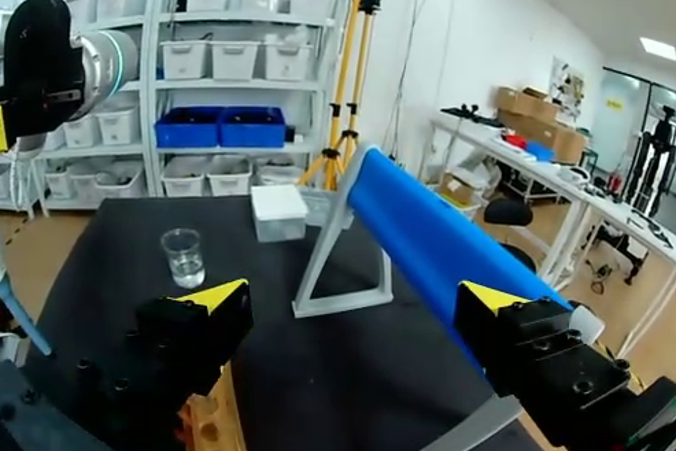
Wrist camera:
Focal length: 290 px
In distance from the camera, the blue bar compared with the white box at (280,209) is closer.
For the blue bar to get to the white box at (280,209), it must be dragged across the image to the left.
